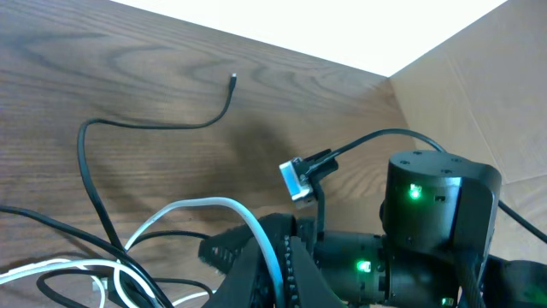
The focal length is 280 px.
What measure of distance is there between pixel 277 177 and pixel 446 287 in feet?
1.007

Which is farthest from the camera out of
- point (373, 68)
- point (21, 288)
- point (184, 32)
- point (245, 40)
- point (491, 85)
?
point (373, 68)

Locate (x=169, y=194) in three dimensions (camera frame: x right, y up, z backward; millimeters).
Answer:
(-134, -51, -351)

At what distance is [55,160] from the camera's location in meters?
0.291

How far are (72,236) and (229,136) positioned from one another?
0.237 meters

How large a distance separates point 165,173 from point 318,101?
382 millimetres

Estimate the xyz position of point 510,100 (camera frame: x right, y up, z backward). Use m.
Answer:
(0.569, 0.130, -0.664)

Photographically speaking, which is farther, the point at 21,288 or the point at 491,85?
the point at 491,85

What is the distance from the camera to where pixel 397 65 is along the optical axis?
84.5cm

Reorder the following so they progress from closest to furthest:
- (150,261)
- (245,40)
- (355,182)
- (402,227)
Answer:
1. (402,227)
2. (150,261)
3. (245,40)
4. (355,182)

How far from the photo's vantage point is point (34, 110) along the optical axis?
0.296 m

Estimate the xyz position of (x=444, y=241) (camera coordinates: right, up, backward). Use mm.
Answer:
(110, -56, -178)

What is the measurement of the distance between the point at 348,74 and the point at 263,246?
73.9cm

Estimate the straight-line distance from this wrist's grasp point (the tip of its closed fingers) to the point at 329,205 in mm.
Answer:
440

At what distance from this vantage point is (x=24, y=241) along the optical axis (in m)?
0.255

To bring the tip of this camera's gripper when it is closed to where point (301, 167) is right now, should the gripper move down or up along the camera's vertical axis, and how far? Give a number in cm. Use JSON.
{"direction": "up", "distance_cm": 2.2}

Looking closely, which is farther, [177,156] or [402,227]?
[177,156]

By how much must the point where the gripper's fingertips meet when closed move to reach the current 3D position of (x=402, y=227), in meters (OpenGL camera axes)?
(0.087, -0.016, -0.093)

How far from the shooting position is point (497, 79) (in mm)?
684

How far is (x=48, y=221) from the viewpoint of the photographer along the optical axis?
0.270m

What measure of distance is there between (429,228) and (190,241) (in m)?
0.271

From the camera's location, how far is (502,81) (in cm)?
67.6

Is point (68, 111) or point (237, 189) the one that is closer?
point (68, 111)

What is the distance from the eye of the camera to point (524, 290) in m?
0.179

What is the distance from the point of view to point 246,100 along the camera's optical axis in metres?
0.489

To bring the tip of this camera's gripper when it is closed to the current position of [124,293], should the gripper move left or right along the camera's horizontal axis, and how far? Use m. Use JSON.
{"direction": "left", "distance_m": 0.146}

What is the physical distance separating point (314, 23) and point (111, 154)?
17.85 inches
